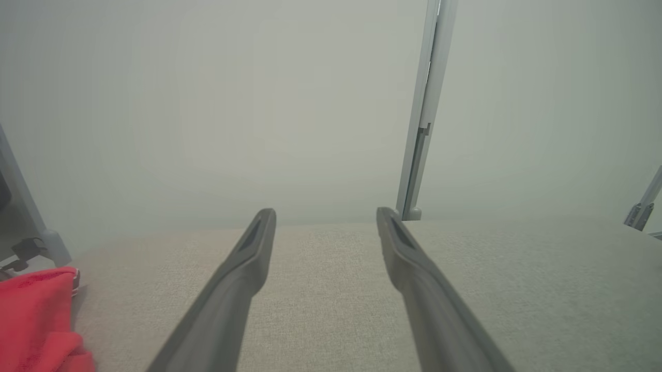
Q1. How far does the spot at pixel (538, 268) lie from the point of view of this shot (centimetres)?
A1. 34.7

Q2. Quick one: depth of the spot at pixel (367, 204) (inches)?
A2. 30.3

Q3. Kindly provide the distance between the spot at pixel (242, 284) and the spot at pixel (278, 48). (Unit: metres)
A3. 0.611

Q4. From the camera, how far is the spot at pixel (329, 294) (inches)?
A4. 11.7

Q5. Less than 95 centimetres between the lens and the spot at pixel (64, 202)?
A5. yep

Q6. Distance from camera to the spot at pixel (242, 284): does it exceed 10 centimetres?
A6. nope

